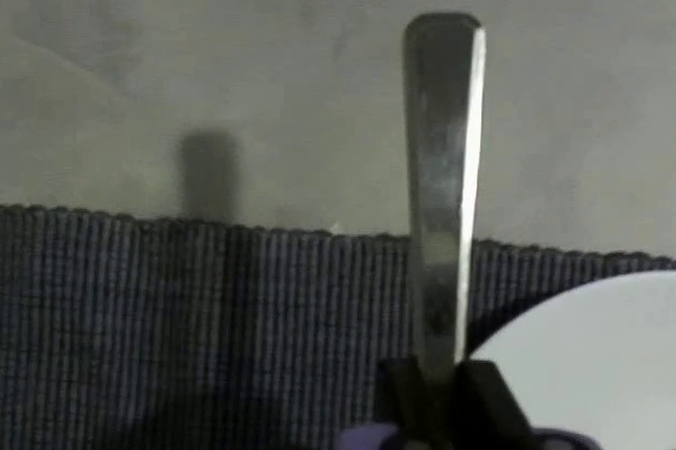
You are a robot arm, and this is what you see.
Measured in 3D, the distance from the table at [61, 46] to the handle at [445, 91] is 11.8 centimeters.
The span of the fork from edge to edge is 1.3 centimeters.
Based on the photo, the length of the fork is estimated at 7.5 centimeters.
